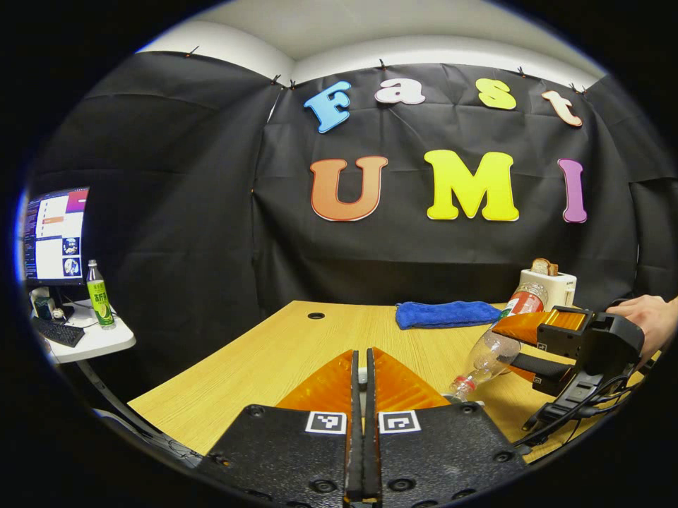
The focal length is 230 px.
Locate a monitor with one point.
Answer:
[56,240]

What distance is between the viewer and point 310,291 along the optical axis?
0.908 meters

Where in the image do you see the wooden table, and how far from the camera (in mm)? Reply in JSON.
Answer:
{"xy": [282, 352], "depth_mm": 431}

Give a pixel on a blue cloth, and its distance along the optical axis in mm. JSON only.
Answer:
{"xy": [443, 313], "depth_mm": 595}

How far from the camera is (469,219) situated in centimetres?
68.4

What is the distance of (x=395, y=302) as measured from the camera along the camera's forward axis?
0.783m

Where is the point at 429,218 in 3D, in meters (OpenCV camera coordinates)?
(0.320, -0.146, 0.739)

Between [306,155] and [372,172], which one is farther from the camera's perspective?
[306,155]

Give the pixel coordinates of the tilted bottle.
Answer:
[497,338]

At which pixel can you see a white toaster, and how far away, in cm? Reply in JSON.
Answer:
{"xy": [549, 282], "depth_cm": 42.5}

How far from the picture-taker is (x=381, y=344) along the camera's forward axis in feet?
1.568

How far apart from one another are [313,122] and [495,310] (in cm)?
119.3

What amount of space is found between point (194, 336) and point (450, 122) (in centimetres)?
140.1

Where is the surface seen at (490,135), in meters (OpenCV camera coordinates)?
(0.589, -0.554, 0.625)

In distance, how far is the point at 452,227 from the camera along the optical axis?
2.321ft

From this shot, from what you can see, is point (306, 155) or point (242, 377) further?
point (306, 155)

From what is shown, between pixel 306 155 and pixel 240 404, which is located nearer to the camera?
pixel 240 404

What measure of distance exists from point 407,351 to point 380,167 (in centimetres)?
74.6

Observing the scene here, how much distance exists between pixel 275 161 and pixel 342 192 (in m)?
0.392

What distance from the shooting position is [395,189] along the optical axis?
0.787m

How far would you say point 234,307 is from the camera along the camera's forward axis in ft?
2.746

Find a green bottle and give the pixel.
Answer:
(99, 295)

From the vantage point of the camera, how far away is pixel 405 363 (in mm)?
385
